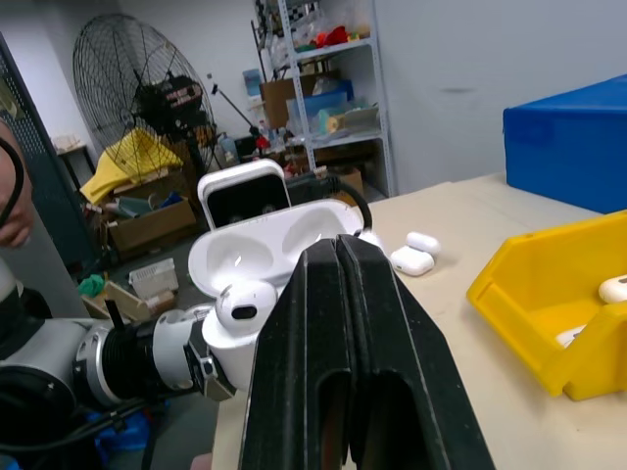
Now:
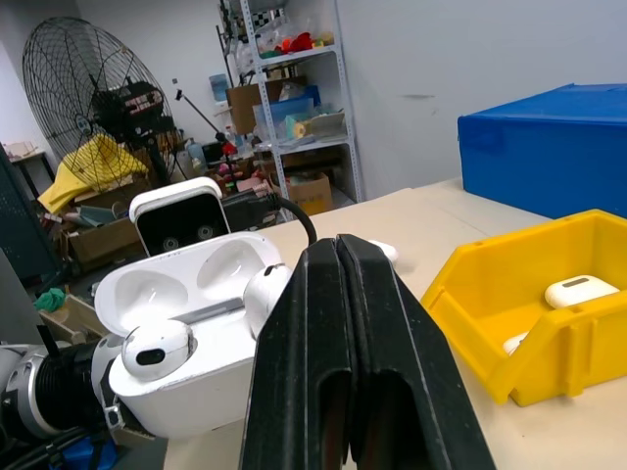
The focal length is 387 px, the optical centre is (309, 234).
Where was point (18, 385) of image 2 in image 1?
[86, 355]
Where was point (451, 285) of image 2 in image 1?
[500, 277]
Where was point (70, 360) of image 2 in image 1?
[133, 335]
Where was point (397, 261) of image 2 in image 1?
[439, 254]
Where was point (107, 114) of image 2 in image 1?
[149, 107]
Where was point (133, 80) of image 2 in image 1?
[175, 74]
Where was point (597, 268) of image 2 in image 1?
out of view
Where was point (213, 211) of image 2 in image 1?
[276, 192]
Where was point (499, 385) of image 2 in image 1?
[552, 378]
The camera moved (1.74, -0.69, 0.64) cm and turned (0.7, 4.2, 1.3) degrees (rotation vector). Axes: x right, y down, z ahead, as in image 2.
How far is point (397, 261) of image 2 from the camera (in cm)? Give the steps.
Match in image 1: (439, 254)
Lens distortion: small
With the camera's turn undone = (439, 254) rotated by (-0.7, -4.2, -1.3) degrees = (409, 256)
Parallax in x = 409 − 397 = 12 px
Pixels from centre = 409 − 309 = 100 px
Depth = (focal length × move right − pixels from centre × move ahead) ÷ parallax = (387 × 1.74 − 100 × 0.64) ÷ 12 = (673.38 − 64) ÷ 12 = 609.38 ÷ 12 = 50.8 cm
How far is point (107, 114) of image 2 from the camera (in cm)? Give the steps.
Match in image 1: (149, 107)
Lens distortion: small
With the camera's turn undone = (149, 107) rotated by (-0.7, -4.2, -1.3) degrees = (112, 112)
Parallax in x = 112 − 107 = 5 px, too small to triangulate
Estimated depth ≈ 120.8 cm
